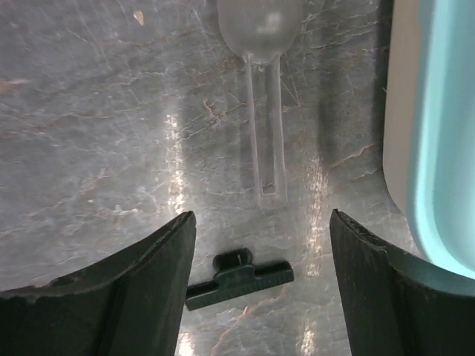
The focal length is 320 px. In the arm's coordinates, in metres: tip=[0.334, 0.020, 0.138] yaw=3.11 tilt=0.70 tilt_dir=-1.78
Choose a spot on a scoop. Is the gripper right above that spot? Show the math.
Scoop: pixel (258, 22)
Where the gripper would land: (242, 172)
Offset right in the image: about 0.010 m
Offset up in the image: about 0.111 m
Image right, in the arm's axes = (cos(yaw), sin(yaw)) = (cos(3.11), sin(3.11)) = (-1.000, 0.032)
Image up, in the arm's axes = (-sin(yaw), cos(yaw)) = (-0.032, -1.000)
Move = offset right * image right + offset up * image up = 0.010 * (-1.000, 0.032) + 0.111 * (-0.032, -1.000) = (-0.014, -0.111) m
New position = tip + move = (0.334, 0.020) + (-0.014, -0.111) = (0.320, -0.091) m
Distance to move = sqrt((-0.014)^2 + (-0.111)^2) = 0.112 m
Lined up (within 0.02 m)? 0.112 >= 0.02, so no
